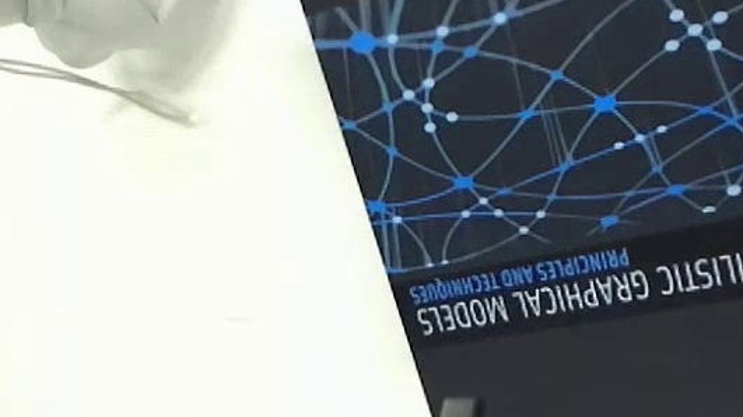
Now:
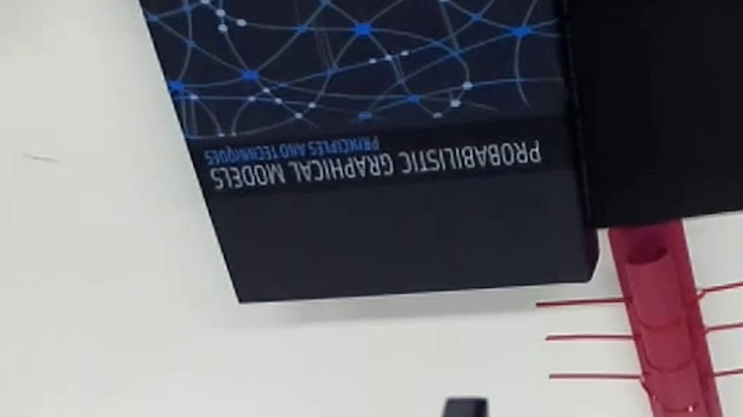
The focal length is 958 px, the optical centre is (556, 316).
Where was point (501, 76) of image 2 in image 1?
out of view
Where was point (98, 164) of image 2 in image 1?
[298, 321]
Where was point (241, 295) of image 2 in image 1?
out of view
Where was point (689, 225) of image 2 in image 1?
out of view
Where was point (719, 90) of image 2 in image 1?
out of view
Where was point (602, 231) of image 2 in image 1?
out of view
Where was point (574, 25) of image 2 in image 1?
out of view
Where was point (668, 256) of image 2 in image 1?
out of view
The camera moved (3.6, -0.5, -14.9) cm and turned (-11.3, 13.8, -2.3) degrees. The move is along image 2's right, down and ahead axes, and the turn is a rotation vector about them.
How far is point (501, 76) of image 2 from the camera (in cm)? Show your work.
Match in image 1: out of view, so can't triangulate
Estimated depth ≈ 47.6 cm
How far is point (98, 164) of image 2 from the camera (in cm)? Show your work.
Match in image 1: (298, 321)
Lens distortion: small
Corrected for the turn = (298, 321) rotated by (11.3, -13.8, 2.3) degrees = (22, 102)
Shift in x = 22 - 98 = -76 px
Pixels from centre = 22 - 556 = -534 px
Depth = (focal length × move right - pixels from centre × move ahead) / shift = (958 × 3.6 - (-534) × (-14.9)) / (-76) = (3448.8 - 7956.6) / (-76) = -4507.8 / (-76) = 59.3 cm
